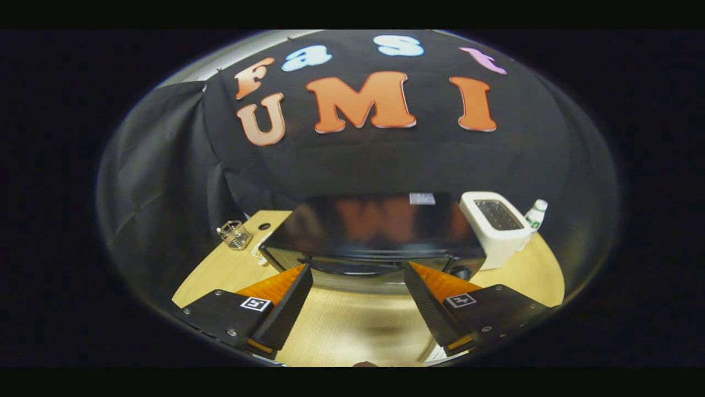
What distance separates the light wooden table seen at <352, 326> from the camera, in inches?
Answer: Roughly 11.7 inches.
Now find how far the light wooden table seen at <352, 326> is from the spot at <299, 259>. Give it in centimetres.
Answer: Just about 20.6 centimetres.
